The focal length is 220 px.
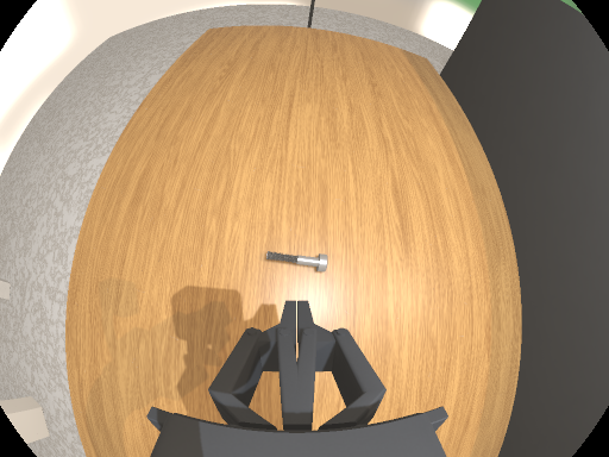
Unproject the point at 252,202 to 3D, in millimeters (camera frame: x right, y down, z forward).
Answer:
(-62, -31, 257)

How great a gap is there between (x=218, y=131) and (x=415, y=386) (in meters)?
0.444

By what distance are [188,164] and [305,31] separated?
0.573m

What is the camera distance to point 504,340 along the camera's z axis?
222 mm

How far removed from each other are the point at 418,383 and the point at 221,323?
0.807ft

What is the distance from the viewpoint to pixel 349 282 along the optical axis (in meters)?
0.236

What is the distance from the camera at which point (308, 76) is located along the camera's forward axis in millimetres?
367

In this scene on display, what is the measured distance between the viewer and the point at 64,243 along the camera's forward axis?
2.519 ft

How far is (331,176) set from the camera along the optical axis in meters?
0.282

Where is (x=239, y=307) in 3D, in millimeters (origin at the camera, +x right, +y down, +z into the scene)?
(-68, 83, 214)

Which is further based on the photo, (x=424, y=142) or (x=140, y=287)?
(x=424, y=142)

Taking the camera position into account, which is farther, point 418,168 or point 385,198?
point 418,168

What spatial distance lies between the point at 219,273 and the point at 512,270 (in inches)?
18.77

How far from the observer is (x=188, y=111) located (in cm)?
30.5

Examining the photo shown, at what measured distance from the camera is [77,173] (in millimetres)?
934

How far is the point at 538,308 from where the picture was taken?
9.73 inches

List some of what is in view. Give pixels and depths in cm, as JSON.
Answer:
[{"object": "bolt", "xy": [301, 260], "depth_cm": 22.5}]

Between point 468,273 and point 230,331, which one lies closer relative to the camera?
point 230,331
